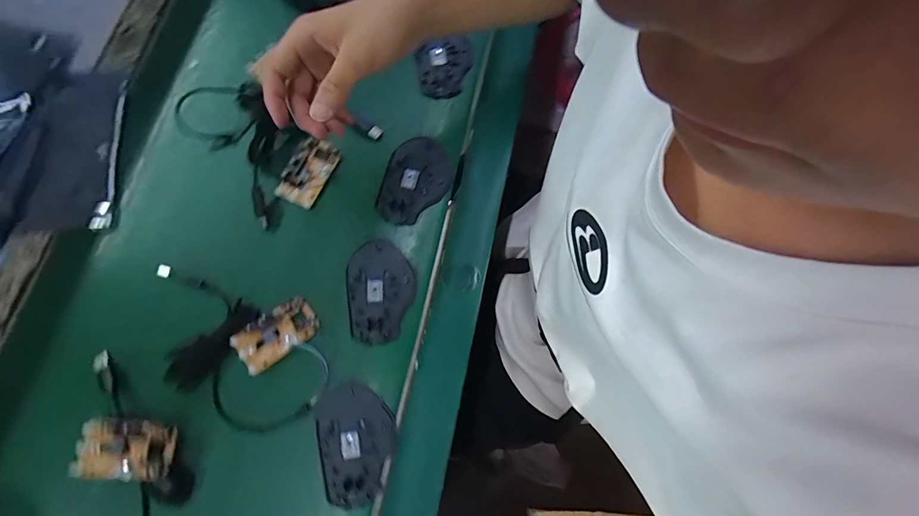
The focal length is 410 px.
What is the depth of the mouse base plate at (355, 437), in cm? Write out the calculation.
Endpoints: (348, 380), (367, 504)
Actual size ~ 12.3 cm
Apparent size = sqrt((367 - 348)**2 + (504 - 380)**2) = 125 px
Distance = focal length * actual size / apparent size = 410 * 12.3 / 125 = 40.3 cm
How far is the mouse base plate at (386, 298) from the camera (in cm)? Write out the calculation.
Endpoints: (378, 237), (378, 345)
Actual size ~ 11.5 cm
Apparent size = 345 - 237 = 108 px
Distance = focal length * actual size / apparent size = 410 * 11.5 / 108 = 43.7 cm
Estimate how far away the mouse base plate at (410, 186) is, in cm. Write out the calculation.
Endpoints: (443, 147), (378, 213)
Actual size ~ 10.5 cm
Apparent size = sqrt((443 - 378)**2 + (213 - 147)**2) = 93 px
Distance = focal length * actual size / apparent size = 410 * 10.5 / 93 = 46.3 cm
